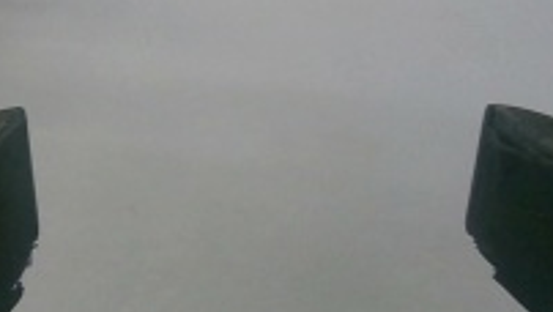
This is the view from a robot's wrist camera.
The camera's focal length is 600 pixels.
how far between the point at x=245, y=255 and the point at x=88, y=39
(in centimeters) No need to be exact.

10 centimeters

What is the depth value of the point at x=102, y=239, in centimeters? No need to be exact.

16 centimeters

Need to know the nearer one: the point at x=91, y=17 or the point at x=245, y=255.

The point at x=245, y=255

